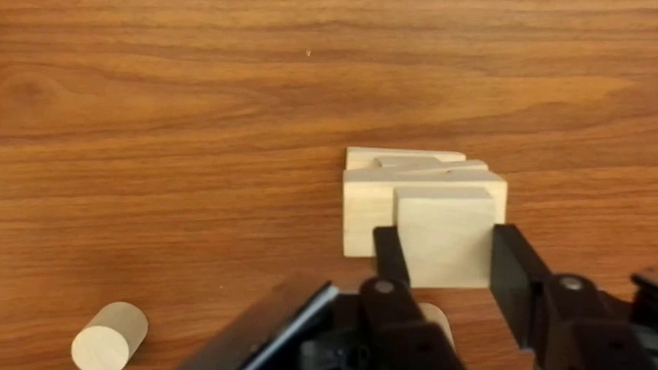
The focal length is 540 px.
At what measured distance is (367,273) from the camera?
1.010ft

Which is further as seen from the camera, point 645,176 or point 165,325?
point 165,325

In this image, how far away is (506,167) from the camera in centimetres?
29.3

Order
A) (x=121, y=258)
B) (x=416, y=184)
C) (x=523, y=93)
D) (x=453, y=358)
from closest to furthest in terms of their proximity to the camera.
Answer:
(x=453, y=358), (x=416, y=184), (x=523, y=93), (x=121, y=258)

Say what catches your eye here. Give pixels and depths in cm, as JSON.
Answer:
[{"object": "small block", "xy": [447, 243], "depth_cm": 17.4}]

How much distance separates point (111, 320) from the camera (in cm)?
29.7

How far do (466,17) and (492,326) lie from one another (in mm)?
177

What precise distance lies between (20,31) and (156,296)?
6.14 inches

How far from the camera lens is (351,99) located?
0.289 m

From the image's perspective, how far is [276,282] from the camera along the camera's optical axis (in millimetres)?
311

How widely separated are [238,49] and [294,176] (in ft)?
0.236

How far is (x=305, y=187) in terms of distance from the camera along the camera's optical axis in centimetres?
29.9

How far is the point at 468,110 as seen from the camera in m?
0.287

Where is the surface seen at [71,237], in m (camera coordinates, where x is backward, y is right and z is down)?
(-0.310, -0.143, 0.029)

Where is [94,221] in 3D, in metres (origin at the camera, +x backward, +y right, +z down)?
(-0.308, -0.129, 0.020)

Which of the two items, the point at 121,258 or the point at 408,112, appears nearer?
the point at 408,112

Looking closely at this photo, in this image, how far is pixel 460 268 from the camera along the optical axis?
0.574 ft

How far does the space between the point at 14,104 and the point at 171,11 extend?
0.097 meters
